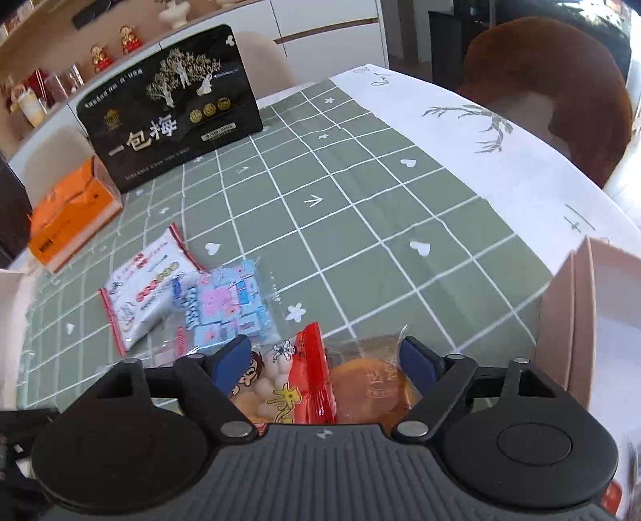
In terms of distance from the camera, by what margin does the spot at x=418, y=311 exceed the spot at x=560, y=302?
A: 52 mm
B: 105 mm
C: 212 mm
A: 52 mm
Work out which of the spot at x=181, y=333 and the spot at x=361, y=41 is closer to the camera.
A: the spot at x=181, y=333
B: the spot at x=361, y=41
A: the spot at x=181, y=333
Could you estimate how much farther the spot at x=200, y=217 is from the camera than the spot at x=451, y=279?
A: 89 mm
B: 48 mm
A: 89 mm
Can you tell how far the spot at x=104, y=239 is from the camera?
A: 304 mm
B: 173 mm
A: 304 mm
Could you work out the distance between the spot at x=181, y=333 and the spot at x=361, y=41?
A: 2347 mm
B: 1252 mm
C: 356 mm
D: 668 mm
B: 1252 mm
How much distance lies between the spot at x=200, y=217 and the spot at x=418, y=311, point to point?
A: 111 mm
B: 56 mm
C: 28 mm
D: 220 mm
D: 220 mm
